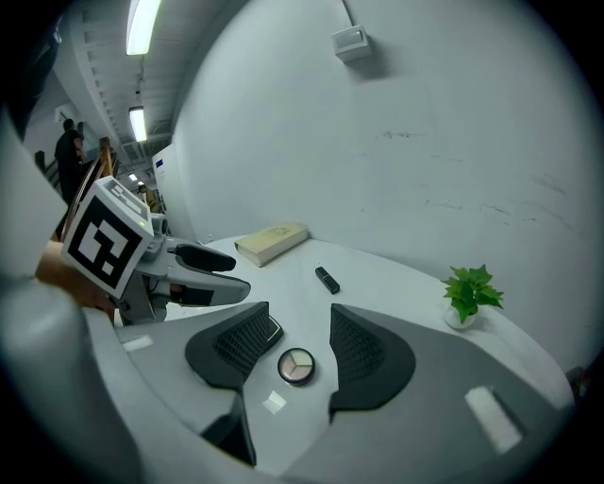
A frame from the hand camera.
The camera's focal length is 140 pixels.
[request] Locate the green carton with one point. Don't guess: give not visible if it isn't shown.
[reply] not visible
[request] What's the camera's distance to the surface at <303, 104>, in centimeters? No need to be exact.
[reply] 35 cm
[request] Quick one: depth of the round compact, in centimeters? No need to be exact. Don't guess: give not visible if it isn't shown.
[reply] 15 cm
